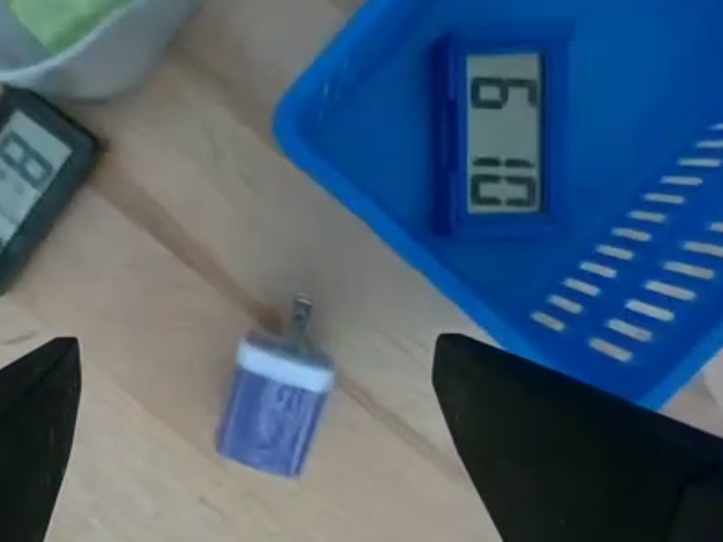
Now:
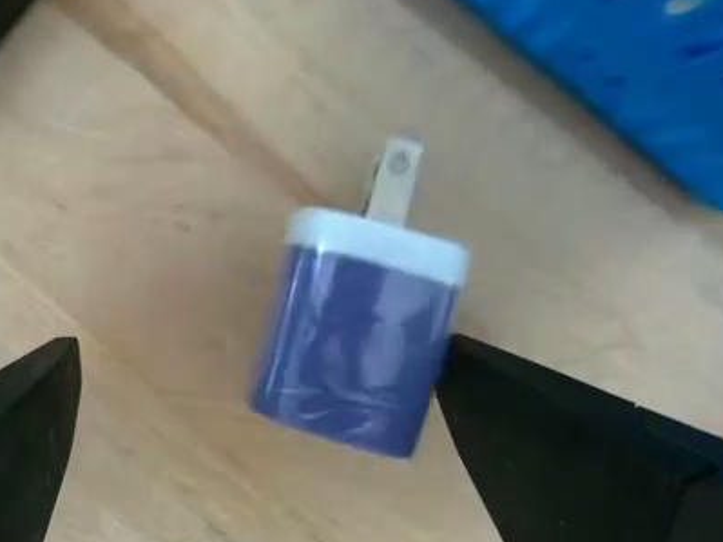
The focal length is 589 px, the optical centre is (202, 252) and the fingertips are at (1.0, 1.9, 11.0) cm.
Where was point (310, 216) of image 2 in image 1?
[247, 351]
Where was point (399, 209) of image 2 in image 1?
[300, 337]
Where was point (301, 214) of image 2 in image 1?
[243, 347]
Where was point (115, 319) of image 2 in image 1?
[141, 383]
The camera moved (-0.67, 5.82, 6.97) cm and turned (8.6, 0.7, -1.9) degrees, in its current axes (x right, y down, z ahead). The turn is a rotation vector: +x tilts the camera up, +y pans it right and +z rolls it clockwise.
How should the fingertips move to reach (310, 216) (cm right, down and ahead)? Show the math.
Match in image 1: (247, 351)
Lens distortion: small
Corrected for the turn = (247, 351) rotated by (-8.6, -0.7, 1.9) degrees = (236, 446)
Parallax in y = 446 - 216 = 230 px
Pixels from centre = 446 - 252 = 194 px
Depth = (focal length × move down - pixels from centre × move ahead) / parallax = (589 × 5.82 - 194 × 6.97) / 230 = (3427.98 - 1352.18) / 230 = 2075.8 / 230 = 9.0 cm
Right of the camera = (x - centre x) × depth / focal length = (310 - 202) × 9.0 / 589 = 1.7 cm
Down from the camera = (y - centre y) × depth / focal length = (216 - 252) × 9.0 / 589 = -0.6 cm
Offset = (right, down, depth) - fingertips = (1.7, -0.6, 9.0) - (1.0, 1.9, 11.0) = (0.7, -2.5, -2.0) cm
Would the fingertips close on that exact spot? no
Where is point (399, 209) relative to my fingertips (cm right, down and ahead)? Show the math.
Match in image 1: (300, 337)
Lens distortion: small
Corrected for the turn = (300, 337) rotated by (-8.6, -0.7, 1.9) degrees = (291, 433)
Parallax in y = 433 - 209 = 224 px
Pixels from centre = 433 - 252 = 181 px
Depth = (focal length × move down - pixels from centre × move ahead) / parallax = (589 × 5.82 - 181 × 6.97) / 224 = (3427.98 - 1261.57) / 224 = 2166.41 / 224 = 9.7 cm
Right of the camera = (x - centre x) × depth / focal length = (399 - 202) × 9.7 / 589 = 3.2 cm
Down from the camera = (y - centre y) × depth / focal length = (209 - 252) × 9.7 / 589 = -0.7 cm
Offset = (right, down, depth) - fingertips = (3.2, -0.7, 9.7) - (1.0, 1.9, 11.0) = (2.2, -2.6, -1.3) cm
Would the fingertips close on that exact spot? no
